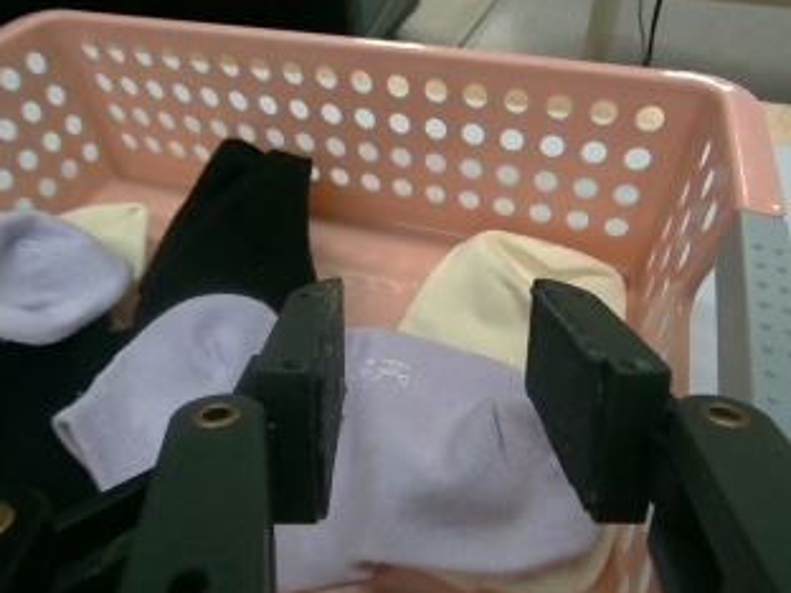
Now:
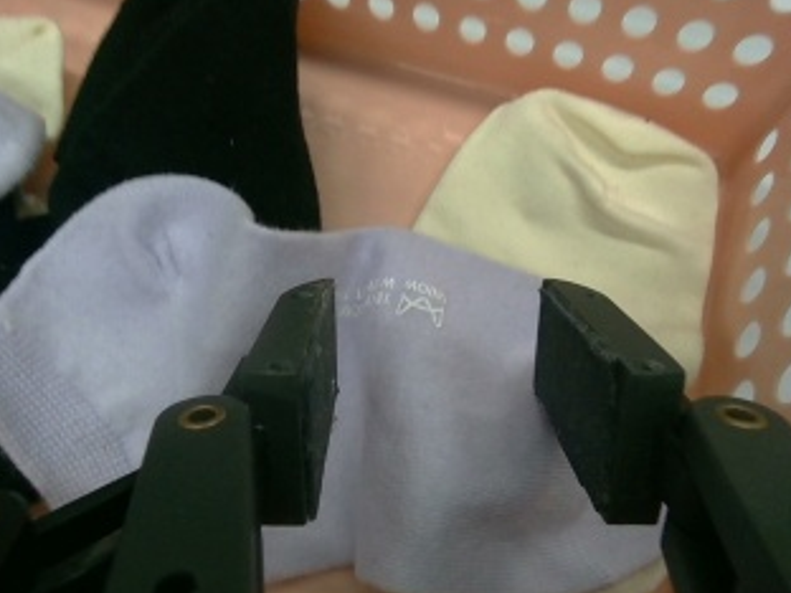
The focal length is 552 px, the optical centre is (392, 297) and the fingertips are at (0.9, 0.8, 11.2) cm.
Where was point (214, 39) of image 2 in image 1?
[253, 206]
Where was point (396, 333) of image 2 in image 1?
[373, 391]
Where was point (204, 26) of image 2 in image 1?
[247, 199]
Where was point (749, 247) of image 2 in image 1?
[644, 328]
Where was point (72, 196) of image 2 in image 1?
[151, 311]
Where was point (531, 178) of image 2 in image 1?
[481, 291]
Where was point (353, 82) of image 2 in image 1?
[352, 234]
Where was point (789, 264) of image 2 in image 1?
[659, 333]
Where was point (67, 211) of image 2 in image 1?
[146, 321]
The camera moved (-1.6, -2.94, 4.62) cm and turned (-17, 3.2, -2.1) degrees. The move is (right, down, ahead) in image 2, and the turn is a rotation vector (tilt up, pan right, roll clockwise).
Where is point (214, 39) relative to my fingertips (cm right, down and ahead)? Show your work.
In image 1: (253, 206)
Lens distortion: small
Corrected for the turn = (253, 206) rotated by (17, -3.2, 2.1) degrees = (210, 14)
Disparity in y = 14 - 39 = -25 px
Pixels from centre = 14 - 297 = -283 px
Depth = (focal length × move down - pixels from centre × move ahead) / disparity = (552 × (-2.94) - (-283) × 4.62) / (-25) = (-1622.88 - (-1307.46)) / (-25) = -315.42 / (-25) = 12.6 cm
Right of the camera = (x - centre x) × depth / focal length = (214 - 392) × 12.6 / 552 = -4.1 cm
Down from the camera = (y - centre y) × depth / focal length = (39 - 297) × 12.6 / 552 = -5.9 cm
From the fingertips = (right, down, depth) - fingertips = (-4.1, -5.9, 12.6) - (0.9, 0.8, 11.2) = (-5.0, -6.7, 1.4) cm
Between the fingers? no
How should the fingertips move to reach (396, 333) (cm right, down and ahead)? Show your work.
In image 1: (373, 391)
Lens distortion: small
Corrected for the turn = (373, 391) rotated by (17, -3.2, 2.1) degrees = (342, 225)
Disparity in y = 225 - 333 = -108 px
Pixels from centre = 225 - 297 = -72 px
Depth = (focal length × move down - pixels from centre × move ahead) / disparity = (552 × (-2.94) - (-72) × 4.62) / (-108) = (-1622.88 - (-332.64)) / (-108) = -1290.24 / (-108) = 11.9 cm
Right of the camera = (x - centre x) × depth / focal length = (396 - 392) × 11.9 / 552 = 0.1 cm
Down from the camera = (y - centre y) × depth / focal length = (333 - 297) × 11.9 / 552 = 0.8 cm
From the fingertips = (right, down, depth) - fingertips = (0.1, 0.8, 11.9) - (0.9, 0.8, 11.2) = (-0.8, 0.0, 0.7) cm
Between the fingers? maybe
